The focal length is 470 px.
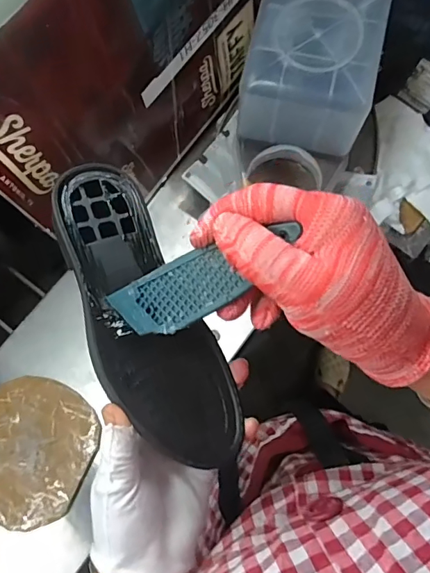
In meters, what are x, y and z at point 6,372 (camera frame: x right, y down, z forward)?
(-0.261, 0.107, 0.584)

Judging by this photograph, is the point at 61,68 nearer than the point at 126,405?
No

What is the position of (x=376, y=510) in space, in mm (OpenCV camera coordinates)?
(85, 118, 262)

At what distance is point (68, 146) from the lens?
43.3 centimetres

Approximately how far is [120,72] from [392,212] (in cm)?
36.8

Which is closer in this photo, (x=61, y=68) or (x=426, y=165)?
(x=61, y=68)

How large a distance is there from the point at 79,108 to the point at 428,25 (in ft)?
1.281

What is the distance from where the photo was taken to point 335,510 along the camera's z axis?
0.909ft

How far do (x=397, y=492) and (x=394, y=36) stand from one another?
0.506 metres

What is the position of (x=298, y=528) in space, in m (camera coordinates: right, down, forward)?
(0.046, 0.135, 0.277)

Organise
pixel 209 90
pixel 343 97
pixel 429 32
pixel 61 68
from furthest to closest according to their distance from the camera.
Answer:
pixel 209 90 → pixel 429 32 → pixel 343 97 → pixel 61 68

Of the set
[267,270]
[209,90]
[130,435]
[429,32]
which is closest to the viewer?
[267,270]

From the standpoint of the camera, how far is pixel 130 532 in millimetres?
279

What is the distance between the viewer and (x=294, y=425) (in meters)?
0.469

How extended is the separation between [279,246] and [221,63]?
1.473 feet

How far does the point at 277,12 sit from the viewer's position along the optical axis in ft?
1.534

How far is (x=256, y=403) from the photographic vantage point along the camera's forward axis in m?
0.613

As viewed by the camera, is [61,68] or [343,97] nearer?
[61,68]

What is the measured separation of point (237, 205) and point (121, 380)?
124 millimetres

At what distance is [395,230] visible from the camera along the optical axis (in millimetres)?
602

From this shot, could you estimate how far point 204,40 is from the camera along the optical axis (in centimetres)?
51.6

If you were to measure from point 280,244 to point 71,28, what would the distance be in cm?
27.7

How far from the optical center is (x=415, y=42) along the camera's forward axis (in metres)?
0.537
